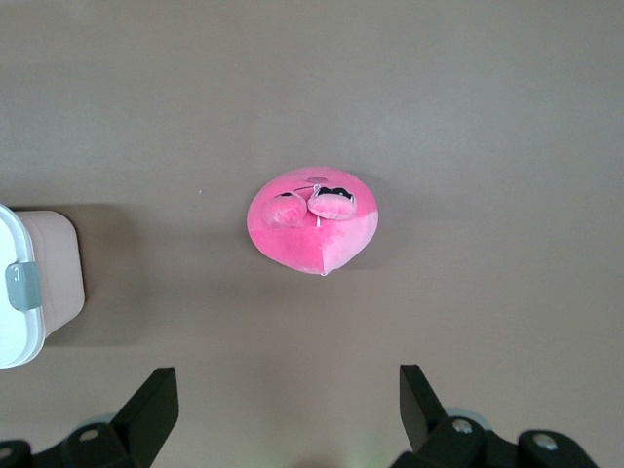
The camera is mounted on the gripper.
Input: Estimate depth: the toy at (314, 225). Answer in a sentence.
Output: That's 470 millimeters.
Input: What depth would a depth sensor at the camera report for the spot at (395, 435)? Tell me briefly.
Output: 683 millimeters or so.
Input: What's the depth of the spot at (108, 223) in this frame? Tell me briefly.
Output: 652 millimeters, roughly.
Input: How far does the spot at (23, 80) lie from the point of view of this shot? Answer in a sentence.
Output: It's roughly 620 millimeters from the lens.
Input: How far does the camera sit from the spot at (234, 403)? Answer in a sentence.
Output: The spot at (234, 403) sits about 693 millimeters away.
